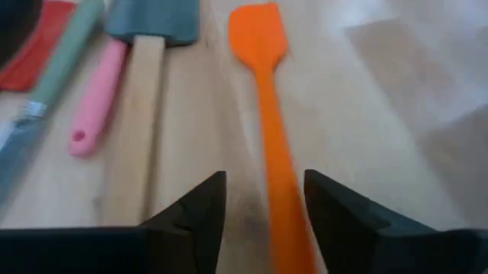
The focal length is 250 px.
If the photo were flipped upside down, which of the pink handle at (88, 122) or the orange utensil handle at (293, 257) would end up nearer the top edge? the orange utensil handle
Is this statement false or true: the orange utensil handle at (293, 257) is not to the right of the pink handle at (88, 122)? false
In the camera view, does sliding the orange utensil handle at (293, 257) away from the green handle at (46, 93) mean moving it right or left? right
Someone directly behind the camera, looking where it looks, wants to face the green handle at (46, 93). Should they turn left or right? left
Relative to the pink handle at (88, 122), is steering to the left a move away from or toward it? toward
